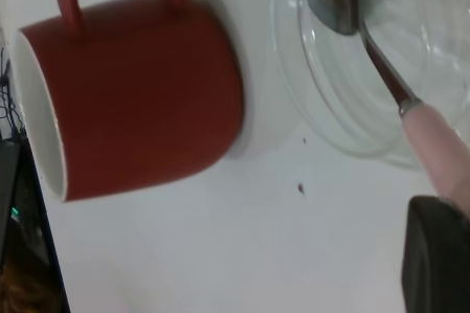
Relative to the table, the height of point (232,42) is 0.0 cm.
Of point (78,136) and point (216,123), point (78,136) is higher.
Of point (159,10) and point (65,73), point (65,73) is higher.
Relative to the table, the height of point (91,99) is 7.5 cm.
